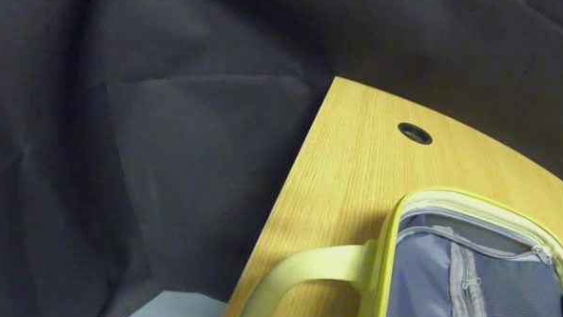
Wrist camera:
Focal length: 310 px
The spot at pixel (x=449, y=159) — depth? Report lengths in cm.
35.3 cm.

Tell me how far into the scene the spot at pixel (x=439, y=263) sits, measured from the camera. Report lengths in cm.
20.7 cm.

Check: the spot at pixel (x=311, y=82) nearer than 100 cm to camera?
Yes.

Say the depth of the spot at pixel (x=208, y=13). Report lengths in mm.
433 mm.

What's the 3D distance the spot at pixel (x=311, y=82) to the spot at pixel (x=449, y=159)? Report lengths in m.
0.271 m.

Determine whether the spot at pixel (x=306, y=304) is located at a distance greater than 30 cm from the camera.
No.

